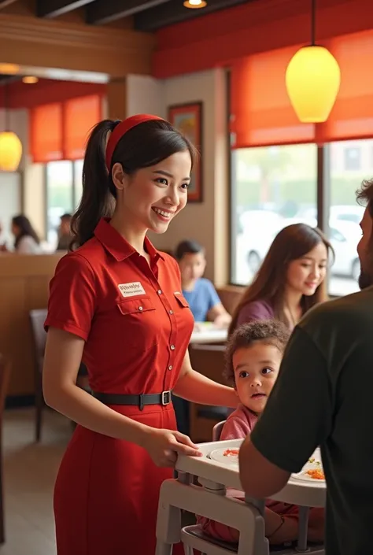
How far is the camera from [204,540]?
2053 mm

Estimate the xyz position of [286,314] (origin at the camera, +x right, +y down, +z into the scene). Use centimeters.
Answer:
(45, 17, 391)

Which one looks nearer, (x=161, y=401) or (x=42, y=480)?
(x=161, y=401)

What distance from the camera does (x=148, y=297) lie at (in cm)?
217

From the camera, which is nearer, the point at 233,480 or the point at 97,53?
the point at 233,480

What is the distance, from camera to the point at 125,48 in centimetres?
743

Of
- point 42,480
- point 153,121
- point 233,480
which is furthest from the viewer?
point 42,480

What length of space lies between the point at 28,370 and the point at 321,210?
9.05 ft

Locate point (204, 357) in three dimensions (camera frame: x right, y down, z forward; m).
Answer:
(0.10, 0.44, 4.68)

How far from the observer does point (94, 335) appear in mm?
2102

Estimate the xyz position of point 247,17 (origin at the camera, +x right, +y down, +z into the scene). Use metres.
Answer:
(0.46, -1.96, 6.53)

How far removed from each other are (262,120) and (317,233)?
2.82 meters

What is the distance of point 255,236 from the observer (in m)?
7.17

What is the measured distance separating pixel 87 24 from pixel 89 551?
19.0 feet

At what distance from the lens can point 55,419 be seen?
22.9 ft

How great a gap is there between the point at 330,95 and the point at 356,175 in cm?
145

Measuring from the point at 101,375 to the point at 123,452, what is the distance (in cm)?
20

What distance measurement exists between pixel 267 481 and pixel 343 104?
468 cm

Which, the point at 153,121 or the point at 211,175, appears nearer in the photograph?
the point at 153,121

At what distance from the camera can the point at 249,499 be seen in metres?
1.82

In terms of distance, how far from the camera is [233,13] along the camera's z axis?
21.9 ft

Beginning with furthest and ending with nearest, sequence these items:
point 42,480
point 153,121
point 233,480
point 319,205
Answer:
point 319,205, point 42,480, point 153,121, point 233,480

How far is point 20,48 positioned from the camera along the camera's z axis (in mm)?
6945
